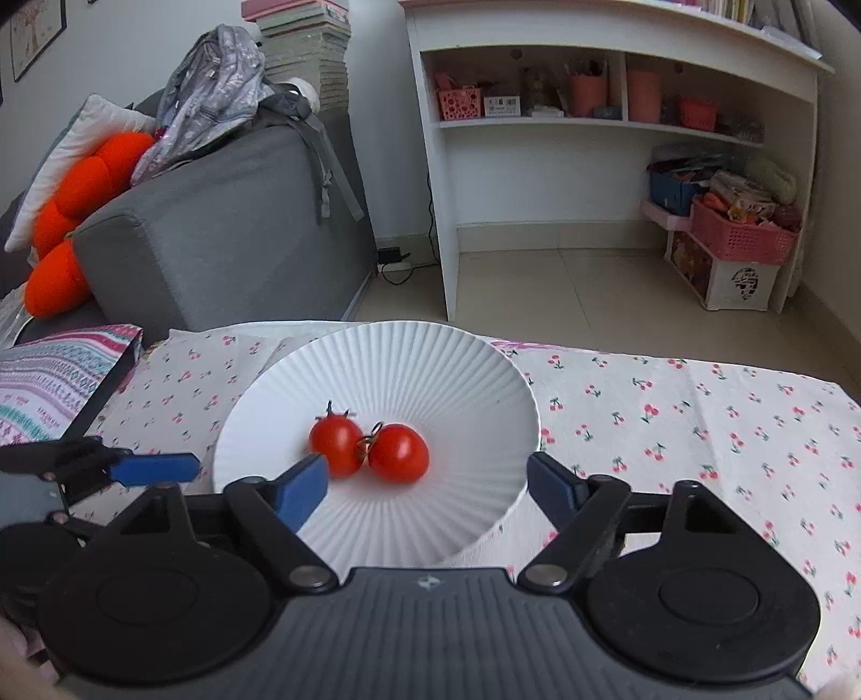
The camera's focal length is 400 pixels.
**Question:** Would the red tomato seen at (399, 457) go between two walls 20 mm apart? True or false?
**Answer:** false

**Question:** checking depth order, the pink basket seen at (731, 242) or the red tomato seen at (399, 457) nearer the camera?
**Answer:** the red tomato

